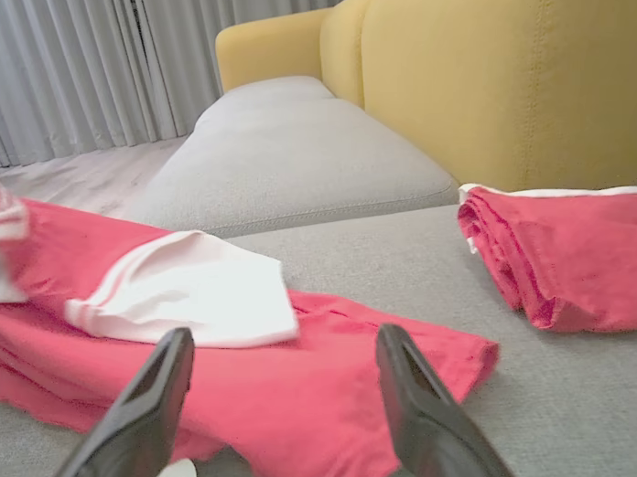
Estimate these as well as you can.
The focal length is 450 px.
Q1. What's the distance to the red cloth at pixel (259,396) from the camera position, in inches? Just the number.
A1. 7.7

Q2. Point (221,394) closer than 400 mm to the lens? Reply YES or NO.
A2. YES

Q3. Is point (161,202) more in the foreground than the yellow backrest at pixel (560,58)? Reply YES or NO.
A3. NO

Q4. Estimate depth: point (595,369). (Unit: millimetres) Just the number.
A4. 236

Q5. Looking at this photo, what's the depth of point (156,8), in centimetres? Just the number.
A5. 334.2

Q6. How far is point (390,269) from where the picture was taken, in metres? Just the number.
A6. 0.353

